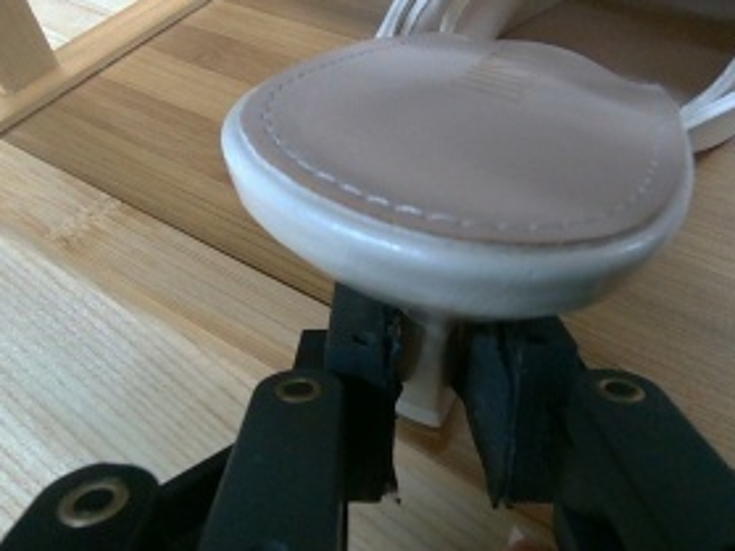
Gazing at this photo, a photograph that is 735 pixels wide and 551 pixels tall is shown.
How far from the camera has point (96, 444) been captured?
0.119 metres

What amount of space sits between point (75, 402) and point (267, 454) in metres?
0.085

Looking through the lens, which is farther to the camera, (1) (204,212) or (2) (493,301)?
(1) (204,212)

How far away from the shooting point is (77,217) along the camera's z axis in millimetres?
147

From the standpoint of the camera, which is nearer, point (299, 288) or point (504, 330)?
point (504, 330)

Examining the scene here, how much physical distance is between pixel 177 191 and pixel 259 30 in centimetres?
8.4

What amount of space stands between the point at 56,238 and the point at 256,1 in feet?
0.424

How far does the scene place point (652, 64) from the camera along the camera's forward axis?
184mm

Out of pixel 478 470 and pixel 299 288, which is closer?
pixel 478 470

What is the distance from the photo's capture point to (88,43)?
0.658 ft

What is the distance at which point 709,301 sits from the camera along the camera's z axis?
12.8cm

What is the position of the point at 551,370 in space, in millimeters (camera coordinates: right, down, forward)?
(24, 13, 75)

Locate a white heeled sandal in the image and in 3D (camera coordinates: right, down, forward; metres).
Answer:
[459,172], at (0.008, -0.009, 0.052)

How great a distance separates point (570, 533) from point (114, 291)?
11.6cm

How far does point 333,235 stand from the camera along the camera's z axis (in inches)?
1.84

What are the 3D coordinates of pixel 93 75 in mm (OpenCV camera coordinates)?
(-93, -68, 195)

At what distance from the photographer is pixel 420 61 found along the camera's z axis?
68 millimetres

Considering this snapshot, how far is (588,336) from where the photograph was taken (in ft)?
0.407
